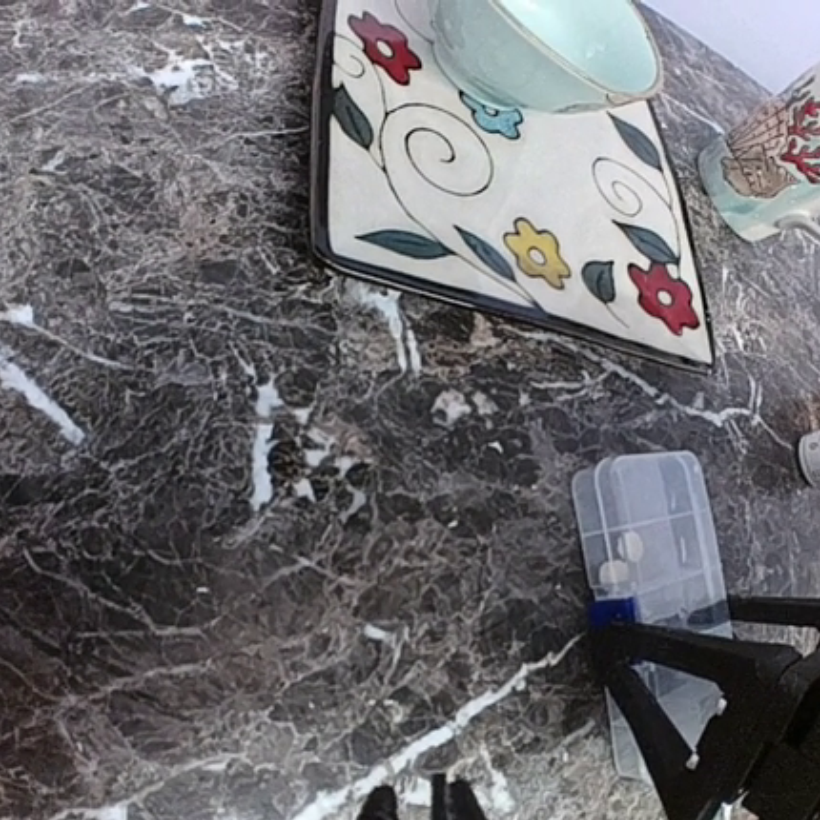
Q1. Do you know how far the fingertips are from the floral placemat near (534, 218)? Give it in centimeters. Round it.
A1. about 24 centimetres

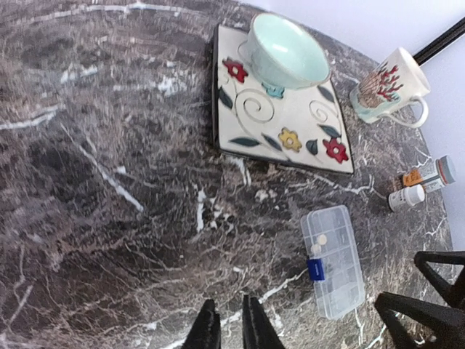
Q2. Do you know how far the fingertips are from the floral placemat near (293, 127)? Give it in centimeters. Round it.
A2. about 26 centimetres

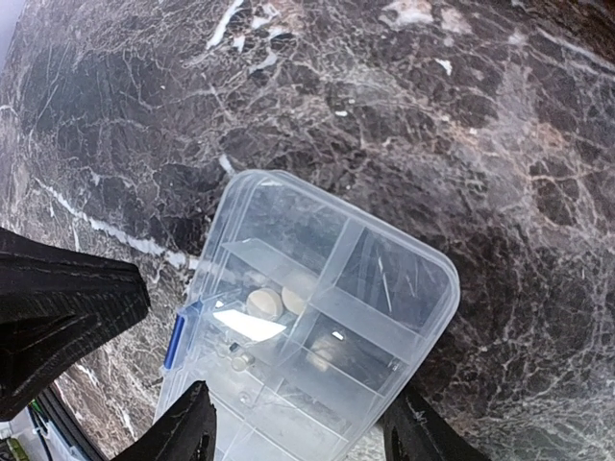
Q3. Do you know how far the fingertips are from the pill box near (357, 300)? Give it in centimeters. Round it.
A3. about 4 centimetres

